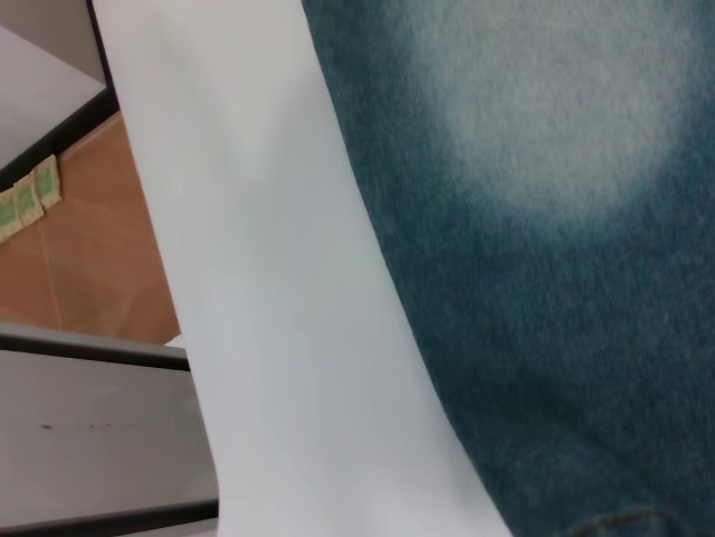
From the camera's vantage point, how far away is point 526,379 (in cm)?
23.2

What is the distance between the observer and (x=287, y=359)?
0.267 metres

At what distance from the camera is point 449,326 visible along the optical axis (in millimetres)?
247

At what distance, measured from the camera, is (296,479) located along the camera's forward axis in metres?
0.255

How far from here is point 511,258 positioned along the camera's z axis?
24.4 cm

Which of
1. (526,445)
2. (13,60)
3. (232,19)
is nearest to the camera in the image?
(526,445)

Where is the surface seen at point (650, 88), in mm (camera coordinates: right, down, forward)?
(98, -62, 234)

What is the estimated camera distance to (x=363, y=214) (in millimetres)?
267

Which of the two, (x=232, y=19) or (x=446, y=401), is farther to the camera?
(x=232, y=19)

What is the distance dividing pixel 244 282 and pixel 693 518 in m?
0.182

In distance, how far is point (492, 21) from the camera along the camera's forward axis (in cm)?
26.2

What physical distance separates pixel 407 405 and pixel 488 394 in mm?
30

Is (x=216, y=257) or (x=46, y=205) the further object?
(x=46, y=205)

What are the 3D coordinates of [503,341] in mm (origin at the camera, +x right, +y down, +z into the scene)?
(49, 25, 238)

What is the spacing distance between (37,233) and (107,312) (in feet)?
0.917

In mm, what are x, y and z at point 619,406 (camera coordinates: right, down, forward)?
(82, 44, 219)

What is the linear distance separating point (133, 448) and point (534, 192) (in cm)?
44.0

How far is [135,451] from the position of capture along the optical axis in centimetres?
56.0

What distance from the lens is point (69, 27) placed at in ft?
4.455

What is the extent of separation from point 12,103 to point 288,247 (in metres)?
1.271

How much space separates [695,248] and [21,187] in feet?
4.971

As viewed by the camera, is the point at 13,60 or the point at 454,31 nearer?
the point at 454,31

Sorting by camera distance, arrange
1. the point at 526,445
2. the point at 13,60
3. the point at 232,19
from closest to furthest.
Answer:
the point at 526,445
the point at 232,19
the point at 13,60
